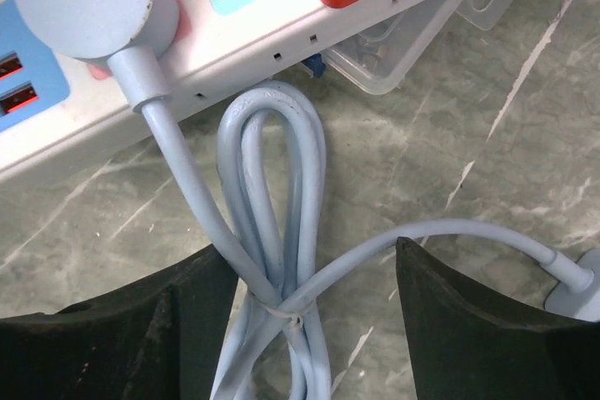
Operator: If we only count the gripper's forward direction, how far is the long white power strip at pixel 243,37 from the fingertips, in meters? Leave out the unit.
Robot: 0.021
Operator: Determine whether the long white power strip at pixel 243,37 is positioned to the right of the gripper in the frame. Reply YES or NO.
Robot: NO
